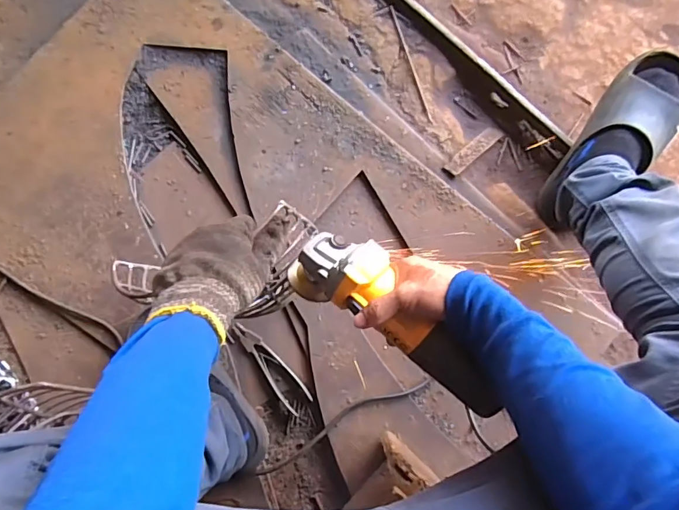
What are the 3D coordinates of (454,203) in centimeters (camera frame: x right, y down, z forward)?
(17.7, -8.0, 73.2)

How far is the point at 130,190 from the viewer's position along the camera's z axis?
2.438 ft

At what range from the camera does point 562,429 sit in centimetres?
34.6

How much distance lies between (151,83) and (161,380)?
632mm

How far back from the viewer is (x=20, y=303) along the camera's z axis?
71.4 cm

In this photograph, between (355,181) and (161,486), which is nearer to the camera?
(161,486)

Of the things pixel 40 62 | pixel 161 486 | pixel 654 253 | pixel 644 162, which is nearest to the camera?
pixel 161 486

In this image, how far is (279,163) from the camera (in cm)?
74.6

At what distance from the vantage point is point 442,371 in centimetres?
49.1

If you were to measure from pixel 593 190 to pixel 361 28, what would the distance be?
46.2cm

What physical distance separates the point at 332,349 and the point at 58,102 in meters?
0.609

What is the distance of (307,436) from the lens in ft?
2.324

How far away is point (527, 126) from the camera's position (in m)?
0.790

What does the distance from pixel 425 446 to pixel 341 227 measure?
35.0 cm

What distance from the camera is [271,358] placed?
2.346ft

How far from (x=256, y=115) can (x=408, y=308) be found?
45.2cm

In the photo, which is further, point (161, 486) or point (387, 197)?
point (387, 197)

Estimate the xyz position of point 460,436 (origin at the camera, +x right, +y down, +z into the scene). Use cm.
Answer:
(17.5, 26.5, 69.2)

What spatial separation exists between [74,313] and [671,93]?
0.930 m

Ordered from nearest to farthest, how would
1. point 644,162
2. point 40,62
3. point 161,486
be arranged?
point 161,486, point 644,162, point 40,62

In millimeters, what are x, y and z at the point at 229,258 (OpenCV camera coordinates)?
(-106, 3, 442)

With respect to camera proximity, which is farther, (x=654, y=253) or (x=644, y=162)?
(x=644, y=162)

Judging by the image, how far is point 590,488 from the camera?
324 mm
